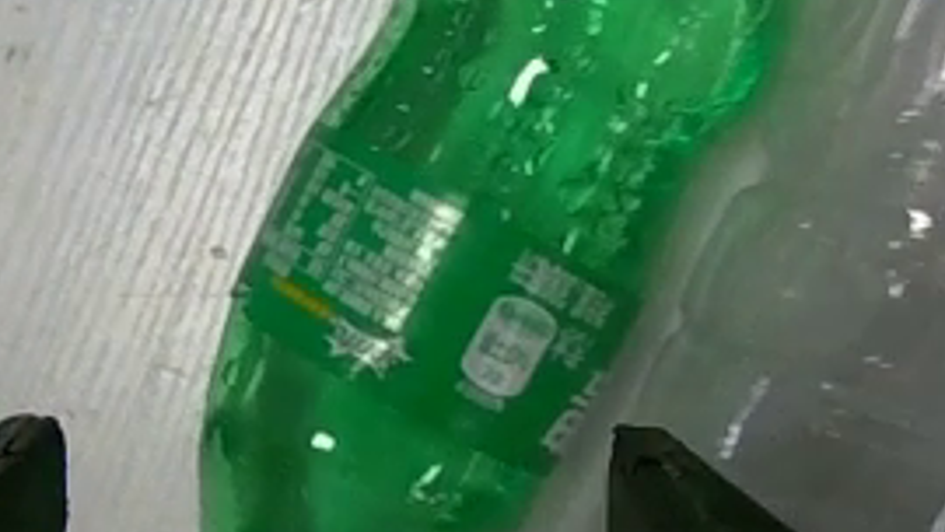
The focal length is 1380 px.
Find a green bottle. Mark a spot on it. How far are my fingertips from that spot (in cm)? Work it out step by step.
Where the fingertips would meet: at (330, 452), depth ≈ 14.9 cm
Green bottle: at (449, 274), depth ≈ 19.4 cm
Ahead = object depth - fingertip depth = 19.4 - 14.9 = 4.5 cm
Right of the fingertips ≈ 1.5 cm
Down from the fingertips ≈ -2.0 cm
Total distance = √(ahead² + right² + down²) = √(4.5² + 1.5² + (-2.0)²) = 5.1 cm
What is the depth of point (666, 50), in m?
0.20
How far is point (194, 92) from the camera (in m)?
0.26
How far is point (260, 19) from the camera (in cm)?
25.3
